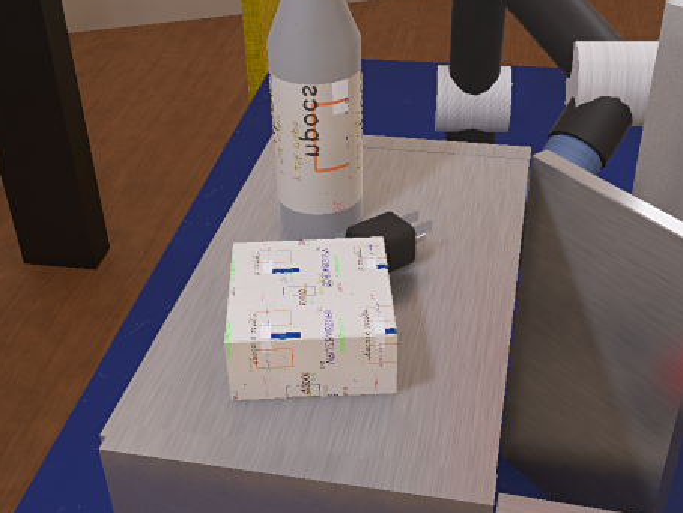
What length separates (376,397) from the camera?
46.0 centimetres

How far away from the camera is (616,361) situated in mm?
657

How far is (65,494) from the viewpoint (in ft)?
2.618

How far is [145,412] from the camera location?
17.90 inches

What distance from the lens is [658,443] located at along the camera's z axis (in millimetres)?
647

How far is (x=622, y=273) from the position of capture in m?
0.624
